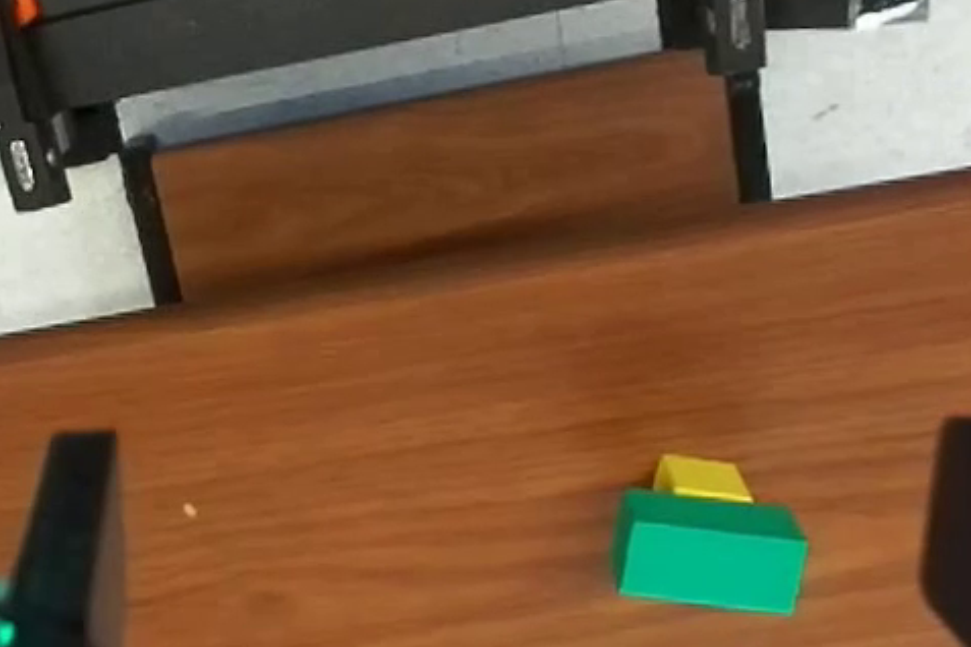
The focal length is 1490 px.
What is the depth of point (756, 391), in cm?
56.2
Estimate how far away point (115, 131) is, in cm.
69.9
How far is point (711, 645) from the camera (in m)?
0.595
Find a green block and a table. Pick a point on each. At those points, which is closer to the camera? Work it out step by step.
Green block: at (711, 558), depth ≈ 52.0 cm
Table: at (400, 473), depth ≈ 58.6 cm
Depths: 52.0 < 58.6
Answer: green block
